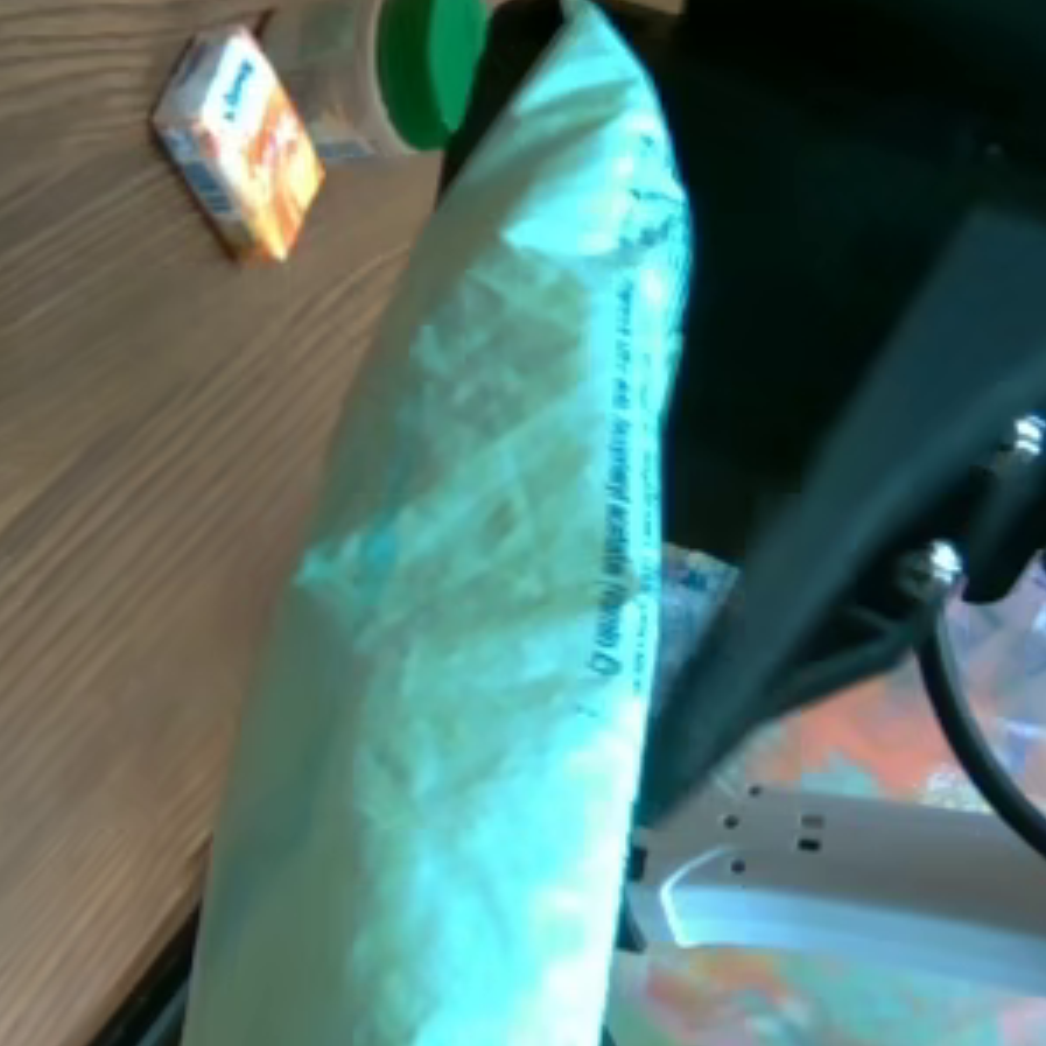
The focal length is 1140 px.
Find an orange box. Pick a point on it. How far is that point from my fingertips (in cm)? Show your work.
Where the fingertips would meet: at (345, 969), depth ≈ 9.5 cm
Orange box: at (225, 120), depth ≈ 41.6 cm
Ahead = object depth - fingertip depth = 41.6 - 9.5 = 32.1 cm
Right of the fingertips ≈ -4.7 cm
Down from the fingertips ≈ -19.7 cm
Distance = sqrt(ahead^2 + right^2 + down^2) = sqrt(32.1^2 + (-4.7)^2 + (-19.7)^2) = 38.0 cm
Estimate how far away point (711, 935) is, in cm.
43.6
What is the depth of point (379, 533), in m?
0.081
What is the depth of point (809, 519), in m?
0.111
